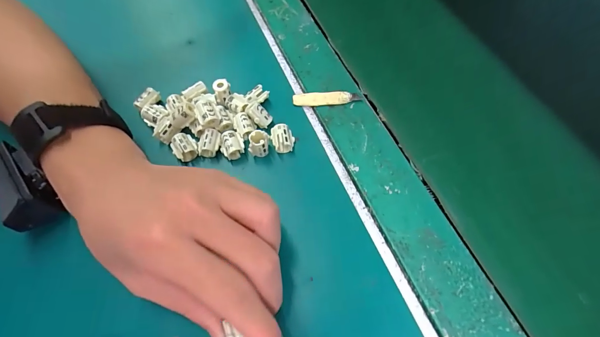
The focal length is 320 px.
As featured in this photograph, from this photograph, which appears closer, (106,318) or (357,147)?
(106,318)

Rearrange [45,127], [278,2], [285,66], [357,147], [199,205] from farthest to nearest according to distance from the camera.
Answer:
[278,2]
[285,66]
[357,147]
[45,127]
[199,205]

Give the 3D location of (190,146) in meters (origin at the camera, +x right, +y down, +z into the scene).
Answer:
(-0.092, -0.018, 0.266)

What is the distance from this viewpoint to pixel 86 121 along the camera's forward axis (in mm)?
230

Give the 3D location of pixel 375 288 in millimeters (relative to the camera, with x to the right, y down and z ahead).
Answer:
(54, 87, 229)

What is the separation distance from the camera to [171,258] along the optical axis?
15.7 centimetres

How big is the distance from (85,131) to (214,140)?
0.300 ft

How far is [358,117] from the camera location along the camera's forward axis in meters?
0.286

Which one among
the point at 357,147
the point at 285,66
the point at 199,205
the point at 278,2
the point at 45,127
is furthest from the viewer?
the point at 278,2

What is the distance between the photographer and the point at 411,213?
244 millimetres

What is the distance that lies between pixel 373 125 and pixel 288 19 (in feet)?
0.525

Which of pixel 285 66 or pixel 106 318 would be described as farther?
pixel 285 66

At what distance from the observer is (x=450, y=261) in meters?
0.227

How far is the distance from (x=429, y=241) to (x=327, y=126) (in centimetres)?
12.6

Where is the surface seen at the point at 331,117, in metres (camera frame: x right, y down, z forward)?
(0.028, -0.046, 0.289)

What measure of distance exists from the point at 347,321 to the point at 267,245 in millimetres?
96

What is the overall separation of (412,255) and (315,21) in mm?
263

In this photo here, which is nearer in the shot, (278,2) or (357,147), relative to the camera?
(357,147)

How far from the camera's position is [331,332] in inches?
8.86

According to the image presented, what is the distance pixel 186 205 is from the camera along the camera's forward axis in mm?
171

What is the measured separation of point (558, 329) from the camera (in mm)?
210

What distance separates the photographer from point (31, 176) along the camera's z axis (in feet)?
0.733

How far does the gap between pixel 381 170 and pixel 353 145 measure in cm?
3.3
